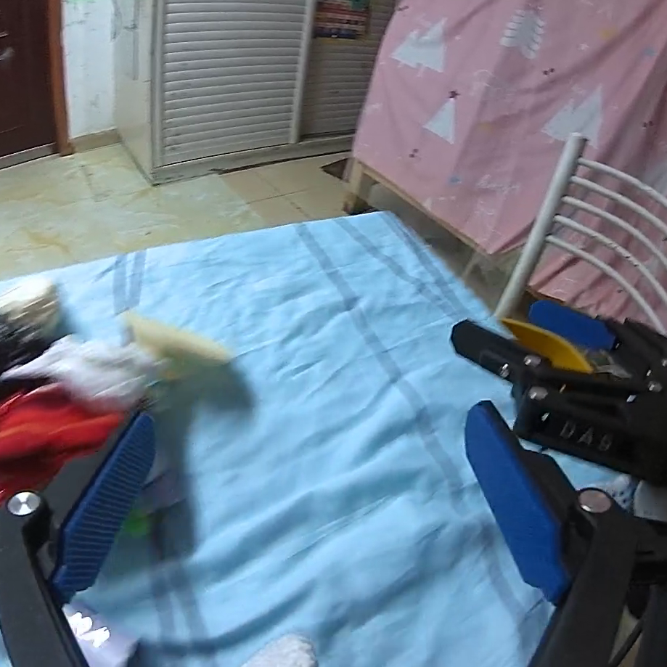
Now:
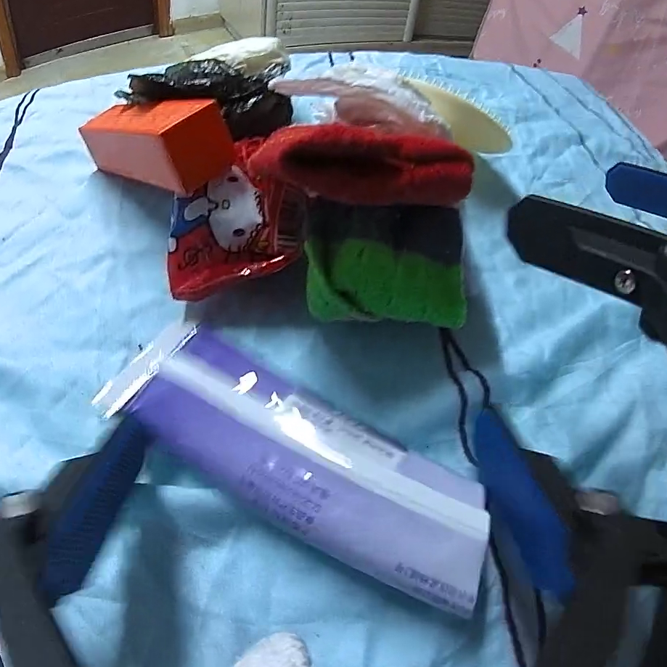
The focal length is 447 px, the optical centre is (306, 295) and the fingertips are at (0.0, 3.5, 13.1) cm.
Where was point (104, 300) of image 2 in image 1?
out of view
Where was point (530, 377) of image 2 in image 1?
[219, 563]
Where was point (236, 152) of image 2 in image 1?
out of view
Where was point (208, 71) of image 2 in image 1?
out of view
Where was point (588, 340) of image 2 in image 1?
[284, 526]
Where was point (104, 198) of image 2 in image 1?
out of view
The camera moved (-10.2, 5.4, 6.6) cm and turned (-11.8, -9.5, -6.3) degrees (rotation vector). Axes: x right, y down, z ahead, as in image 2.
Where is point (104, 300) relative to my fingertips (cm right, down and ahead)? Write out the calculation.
Match in image 1: out of view, so can't triangulate
Depth ~ 15.1 cm
Right of the camera ~ -7.4 cm
Down from the camera ~ 0.2 cm
From the fingertips = (right, down, depth) - fingertips = (-7.4, 0.2, 15.1) - (0.0, 3.5, 13.1) = (-7.4, -3.3, 2.0) cm
Would closing now pinch that exact spot? no
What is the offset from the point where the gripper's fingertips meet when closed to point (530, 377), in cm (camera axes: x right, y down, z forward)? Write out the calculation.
Match in image 1: (219, 563)
Lens distortion: too large to triangulate
Depth ~ 14.6 cm
Right of the camera ~ 8.1 cm
Down from the camera ~ 3.0 cm
From the fingertips = (right, down, depth) - fingertips = (8.1, 3.0, 14.6) - (0.0, 3.5, 13.1) = (8.1, -0.5, 1.5) cm
Would closing now pinch that exact spot? no
